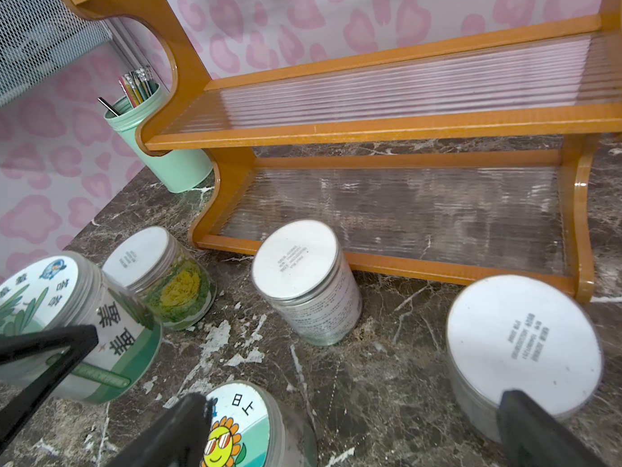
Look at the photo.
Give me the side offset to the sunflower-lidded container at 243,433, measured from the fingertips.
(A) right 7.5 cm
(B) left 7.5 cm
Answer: B
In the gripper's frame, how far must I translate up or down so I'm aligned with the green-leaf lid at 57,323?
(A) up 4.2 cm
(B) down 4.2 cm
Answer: B
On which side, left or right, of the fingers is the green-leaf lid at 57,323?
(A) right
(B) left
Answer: B
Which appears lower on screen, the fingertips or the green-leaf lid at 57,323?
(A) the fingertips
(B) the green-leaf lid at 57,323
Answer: A
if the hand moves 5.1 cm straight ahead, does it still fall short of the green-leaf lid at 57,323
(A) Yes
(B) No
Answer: A
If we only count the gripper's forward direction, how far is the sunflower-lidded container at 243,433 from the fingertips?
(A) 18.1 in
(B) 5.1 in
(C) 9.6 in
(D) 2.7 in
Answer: D
